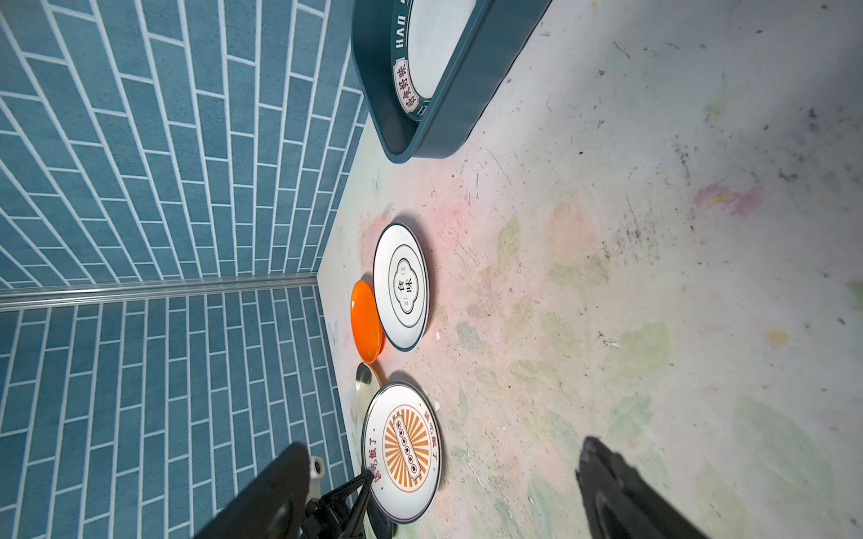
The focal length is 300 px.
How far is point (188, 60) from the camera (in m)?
0.42
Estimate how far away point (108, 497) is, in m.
0.61
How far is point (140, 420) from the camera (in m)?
0.68
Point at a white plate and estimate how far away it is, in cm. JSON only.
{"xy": [400, 276], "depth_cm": 47.9}
